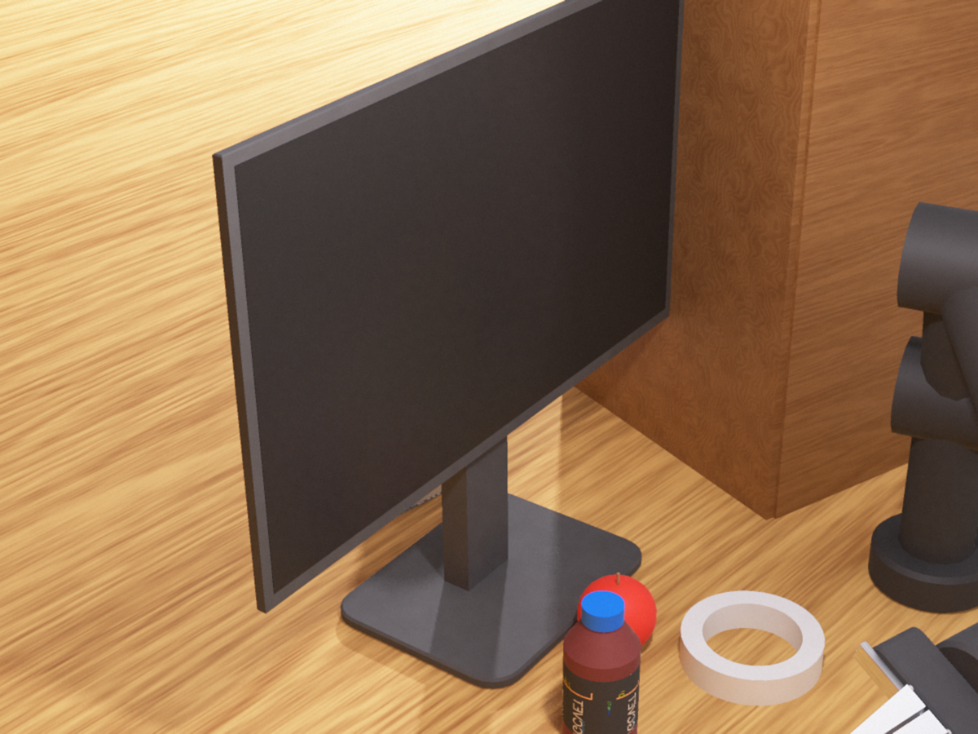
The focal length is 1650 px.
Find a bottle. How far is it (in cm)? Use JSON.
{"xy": [601, 669], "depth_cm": 113.5}
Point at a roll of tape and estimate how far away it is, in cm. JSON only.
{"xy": [751, 678], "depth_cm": 120.9}
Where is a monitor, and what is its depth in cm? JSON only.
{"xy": [449, 317], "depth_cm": 117.4}
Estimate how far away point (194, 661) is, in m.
1.270
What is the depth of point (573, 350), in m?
1.337
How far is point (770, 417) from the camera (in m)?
1.383
